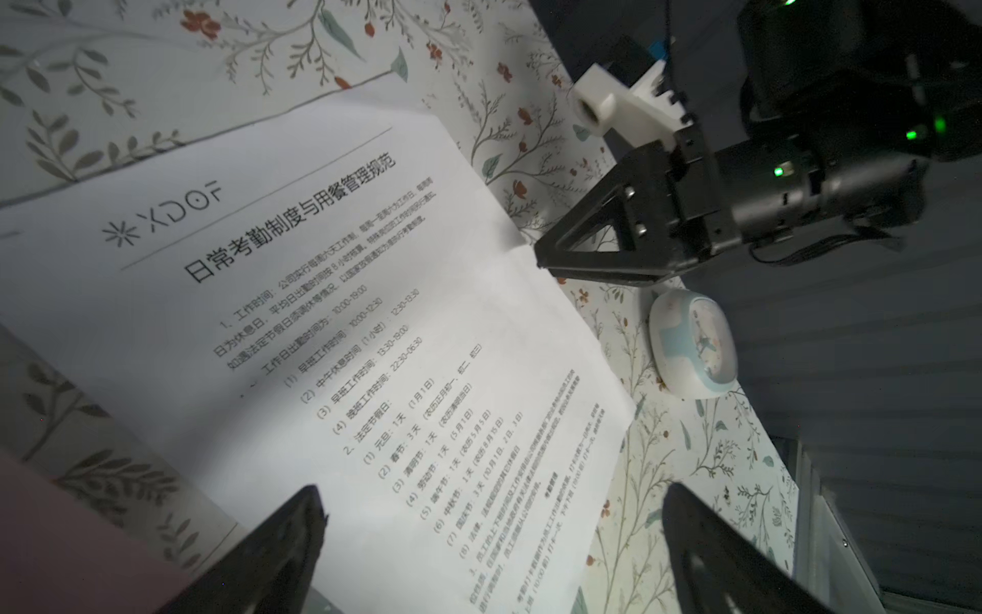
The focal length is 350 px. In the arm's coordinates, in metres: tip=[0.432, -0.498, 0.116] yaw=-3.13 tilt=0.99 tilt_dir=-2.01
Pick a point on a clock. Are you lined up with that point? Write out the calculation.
Clock: pixel (693, 348)
Going straight down, the gripper lands at: (379, 485)
Offset right in the picture: about 0.251 m
Offset up in the picture: about 0.093 m
Picture right, in the arm's axes = (cos(yaw), sin(yaw)) = (cos(-3.13), sin(-3.13)) = (-1.000, -0.012)
Picture up, in the arm's axes = (-sin(yaw), cos(yaw)) = (0.012, -1.000)
Move = offset right * picture right + offset up * picture up = 0.251 * (-1.000, -0.012) + 0.093 * (0.012, -1.000) = (-0.250, -0.096) m
New position = tip + move = (0.432, -0.498) + (-0.250, -0.096) = (0.182, -0.594) m
Distance to move = sqrt((-0.250)^2 + (-0.096)^2) = 0.268 m
Lined up (within 0.02 m)? 0.268 >= 0.02, so no
